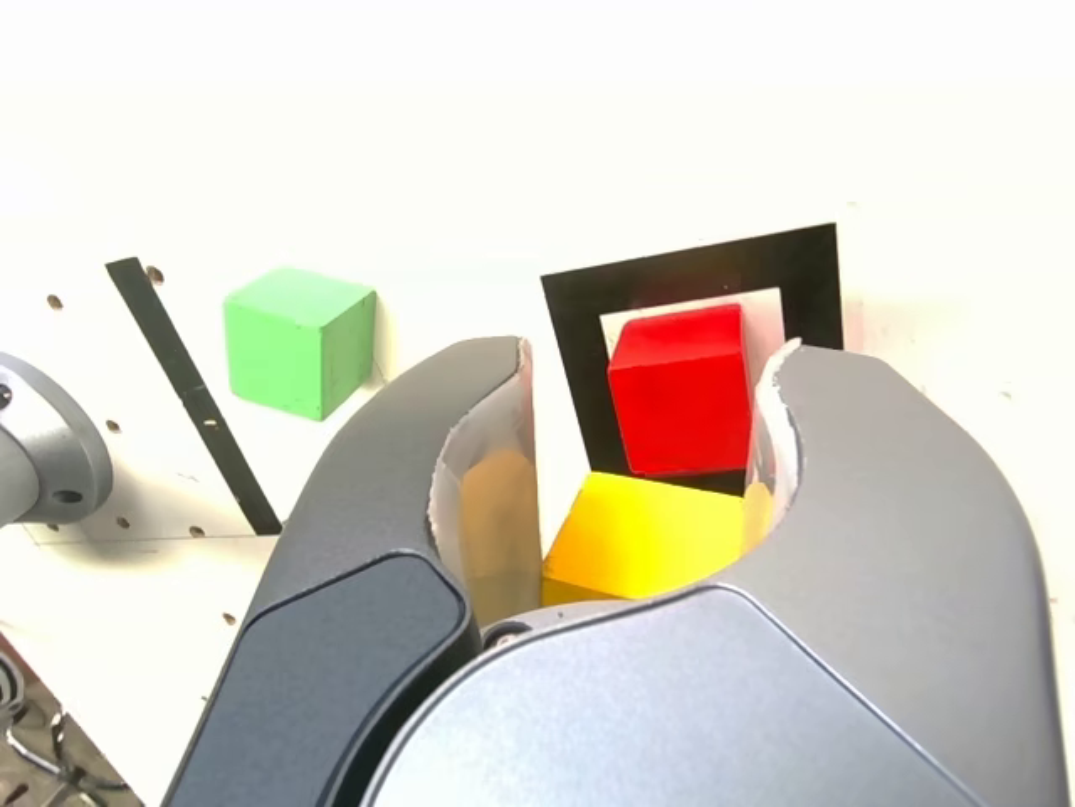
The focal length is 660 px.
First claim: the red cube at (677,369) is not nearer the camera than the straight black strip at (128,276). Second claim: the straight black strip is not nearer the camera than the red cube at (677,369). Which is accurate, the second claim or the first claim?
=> The second claim.
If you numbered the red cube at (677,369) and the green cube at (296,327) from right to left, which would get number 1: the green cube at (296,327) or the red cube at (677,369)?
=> The red cube.
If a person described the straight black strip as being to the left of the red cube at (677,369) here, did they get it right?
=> Yes.
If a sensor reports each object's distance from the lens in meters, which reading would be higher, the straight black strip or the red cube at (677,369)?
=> The straight black strip.
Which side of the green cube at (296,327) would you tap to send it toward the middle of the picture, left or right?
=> Left.
